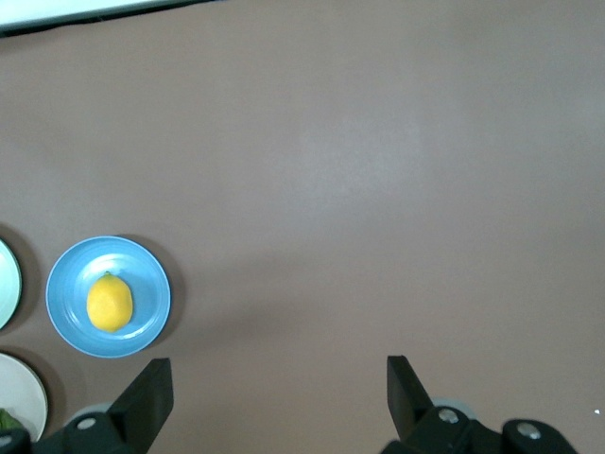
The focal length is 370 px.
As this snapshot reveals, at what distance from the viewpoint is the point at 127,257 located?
601mm

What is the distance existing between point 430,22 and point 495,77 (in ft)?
0.46

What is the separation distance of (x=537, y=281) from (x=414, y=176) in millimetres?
280

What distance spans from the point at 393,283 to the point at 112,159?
0.51m

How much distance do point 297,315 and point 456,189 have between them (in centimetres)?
34.0

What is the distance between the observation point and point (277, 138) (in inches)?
23.69

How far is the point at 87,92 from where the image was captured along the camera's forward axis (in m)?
0.59

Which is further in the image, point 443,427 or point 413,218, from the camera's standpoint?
point 413,218

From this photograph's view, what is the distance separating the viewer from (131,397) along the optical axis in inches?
4.61

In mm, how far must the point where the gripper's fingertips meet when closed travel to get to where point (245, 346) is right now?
484

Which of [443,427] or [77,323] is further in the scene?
[77,323]

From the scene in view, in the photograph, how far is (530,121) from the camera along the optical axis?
607mm

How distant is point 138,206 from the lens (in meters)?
0.60

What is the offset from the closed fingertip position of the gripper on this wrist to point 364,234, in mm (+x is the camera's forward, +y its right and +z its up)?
(448, 111, 50)

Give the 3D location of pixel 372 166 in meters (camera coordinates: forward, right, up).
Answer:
(0.606, 0.113, 0.102)

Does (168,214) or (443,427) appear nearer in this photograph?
(443,427)

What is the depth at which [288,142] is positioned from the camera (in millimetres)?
602

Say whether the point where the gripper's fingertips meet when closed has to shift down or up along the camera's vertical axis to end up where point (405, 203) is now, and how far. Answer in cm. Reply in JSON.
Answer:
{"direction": "up", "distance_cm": 10.1}

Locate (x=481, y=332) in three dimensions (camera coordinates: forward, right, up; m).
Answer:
(0.624, 0.304, -0.179)

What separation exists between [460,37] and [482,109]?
0.405 feet

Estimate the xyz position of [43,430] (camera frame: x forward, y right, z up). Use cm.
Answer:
(60.6, -43.7, -33.8)

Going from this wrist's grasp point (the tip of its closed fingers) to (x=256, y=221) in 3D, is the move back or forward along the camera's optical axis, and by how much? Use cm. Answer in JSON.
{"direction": "forward", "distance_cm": 44.4}

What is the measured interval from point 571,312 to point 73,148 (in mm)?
887

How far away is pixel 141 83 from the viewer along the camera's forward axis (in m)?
0.59

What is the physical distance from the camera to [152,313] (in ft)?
1.98
